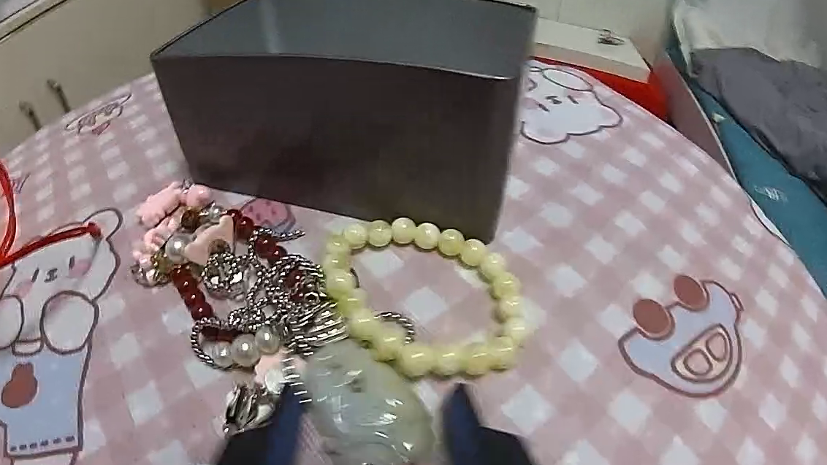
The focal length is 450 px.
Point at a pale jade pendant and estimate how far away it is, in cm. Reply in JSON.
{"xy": [370, 419], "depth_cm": 11.6}
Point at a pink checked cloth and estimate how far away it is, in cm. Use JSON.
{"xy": [629, 415], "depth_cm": 11.8}
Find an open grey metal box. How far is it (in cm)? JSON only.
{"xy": [351, 131], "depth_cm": 14.6}
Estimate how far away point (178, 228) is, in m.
0.172
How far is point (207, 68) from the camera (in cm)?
14.4
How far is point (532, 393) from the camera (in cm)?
12.7
